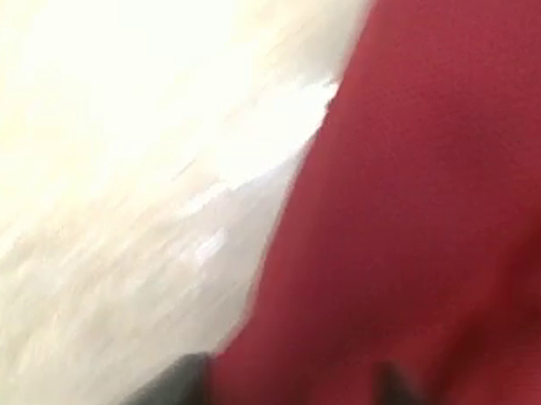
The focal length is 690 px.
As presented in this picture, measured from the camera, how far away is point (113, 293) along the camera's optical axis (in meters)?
0.24

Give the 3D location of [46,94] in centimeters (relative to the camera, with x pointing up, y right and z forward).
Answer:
(3.4, -7.0, 22.6)

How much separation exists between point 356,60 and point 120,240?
0.10 metres

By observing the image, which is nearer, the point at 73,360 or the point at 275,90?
the point at 275,90

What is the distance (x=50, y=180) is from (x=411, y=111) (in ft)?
0.39

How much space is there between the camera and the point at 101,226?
23.2 centimetres

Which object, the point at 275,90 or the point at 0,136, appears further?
the point at 0,136

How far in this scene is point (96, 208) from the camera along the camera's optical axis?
0.757 ft

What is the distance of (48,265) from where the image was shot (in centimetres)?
23.9

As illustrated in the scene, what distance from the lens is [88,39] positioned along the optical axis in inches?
8.65

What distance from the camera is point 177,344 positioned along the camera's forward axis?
234 mm

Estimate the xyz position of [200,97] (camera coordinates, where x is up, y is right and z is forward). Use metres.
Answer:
(0.032, -0.021, 0.216)

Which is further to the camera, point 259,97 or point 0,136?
point 0,136

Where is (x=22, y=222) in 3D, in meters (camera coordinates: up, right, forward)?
(-0.007, -0.083, 0.237)

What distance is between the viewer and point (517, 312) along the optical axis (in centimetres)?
20.7

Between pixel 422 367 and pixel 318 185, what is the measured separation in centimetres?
6.5

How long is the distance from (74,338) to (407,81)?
14.3 cm

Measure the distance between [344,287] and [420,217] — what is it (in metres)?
0.03

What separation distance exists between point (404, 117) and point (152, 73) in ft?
0.26

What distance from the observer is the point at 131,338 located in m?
0.24

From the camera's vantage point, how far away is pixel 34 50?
224 mm
